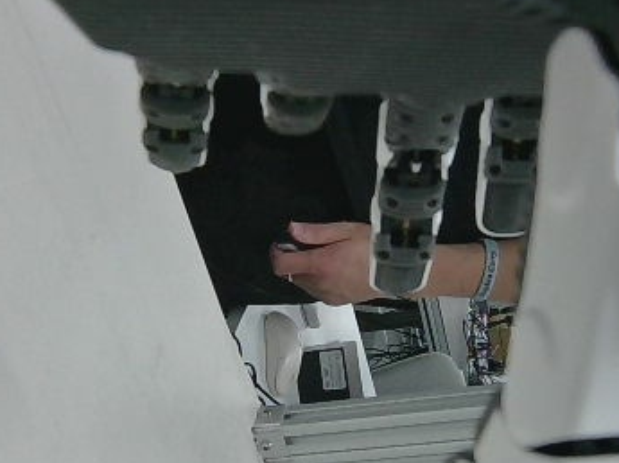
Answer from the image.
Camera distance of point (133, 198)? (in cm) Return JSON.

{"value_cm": 53.4}

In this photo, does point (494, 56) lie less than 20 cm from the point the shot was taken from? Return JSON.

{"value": true}

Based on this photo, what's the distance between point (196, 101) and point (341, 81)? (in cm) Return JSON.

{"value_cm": 8.4}

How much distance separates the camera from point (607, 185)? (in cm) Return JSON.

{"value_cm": 7.9}

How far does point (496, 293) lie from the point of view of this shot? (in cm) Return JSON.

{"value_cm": 81.7}

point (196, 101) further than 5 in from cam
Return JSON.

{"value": true}

